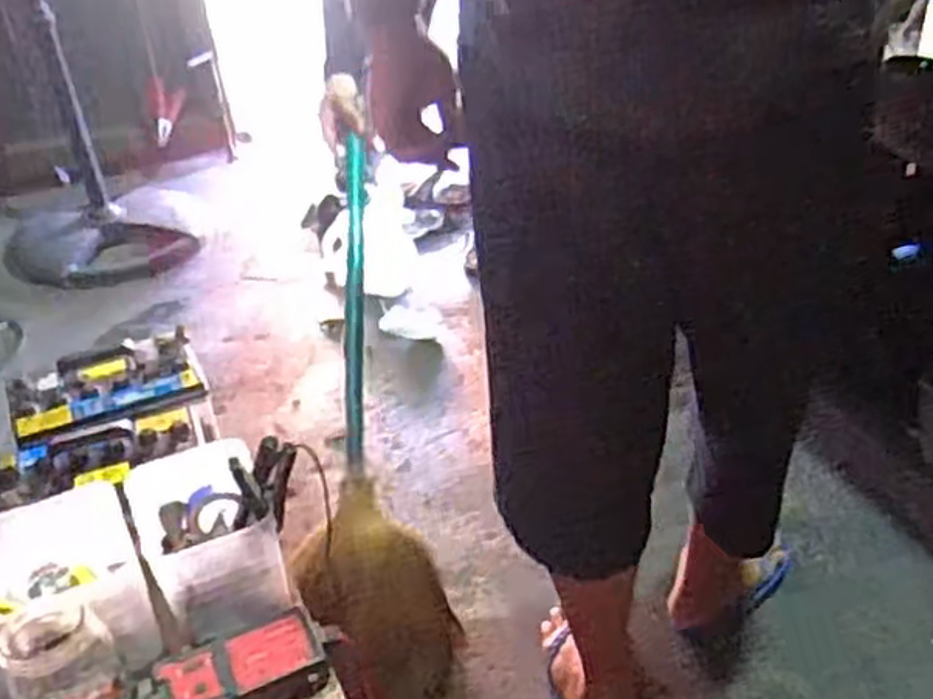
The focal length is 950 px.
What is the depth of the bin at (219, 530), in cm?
70.3
